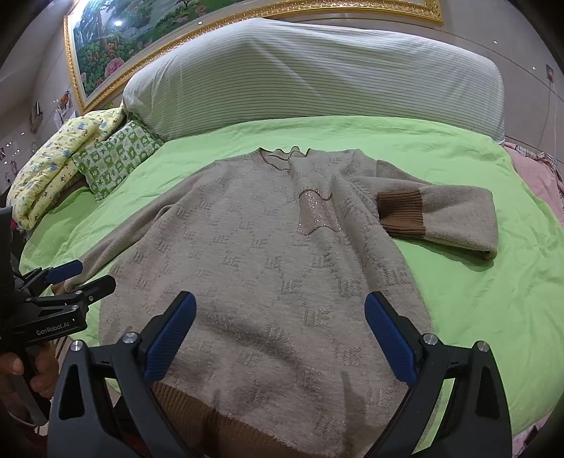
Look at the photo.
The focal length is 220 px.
(1) Which is farther away in this picture, point (141, 168) or the beige knitted sweater seen at (254, 260)?
Solution: point (141, 168)
(2) Looking at this photo, would you say point (158, 327) is nearer to the camera than point (171, 289)? (Y/N)
Solution: Y.
(3) How far into the scene is point (417, 206), counting from the camera? Measure in centimeters.
Solution: 25.0
(4) How far is point (371, 261) from where the picture was taken? Measure in centimeters.
Solution: 19.6
